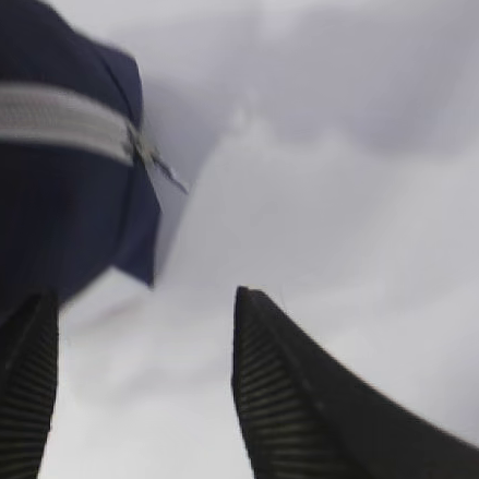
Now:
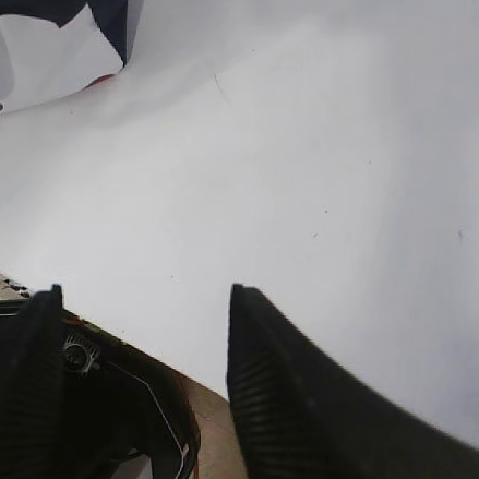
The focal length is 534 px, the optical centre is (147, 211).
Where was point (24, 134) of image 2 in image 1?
hidden
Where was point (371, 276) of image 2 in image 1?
out of view
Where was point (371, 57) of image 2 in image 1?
out of view
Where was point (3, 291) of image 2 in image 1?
hidden
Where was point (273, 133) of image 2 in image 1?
hidden
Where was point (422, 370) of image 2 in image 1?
out of view
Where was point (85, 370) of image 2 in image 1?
out of view
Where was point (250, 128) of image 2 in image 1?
hidden
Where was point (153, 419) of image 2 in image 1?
out of view
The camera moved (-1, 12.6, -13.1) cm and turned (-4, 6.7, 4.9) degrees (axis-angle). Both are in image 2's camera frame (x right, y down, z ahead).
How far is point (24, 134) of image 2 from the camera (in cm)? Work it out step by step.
Match in image 1: hidden, so can't triangulate
Depth by eye ≈ 42.6 cm
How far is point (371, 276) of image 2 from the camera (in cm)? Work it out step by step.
Match in image 1: out of view, so can't triangulate
Depth by eye ≈ 37.5 cm
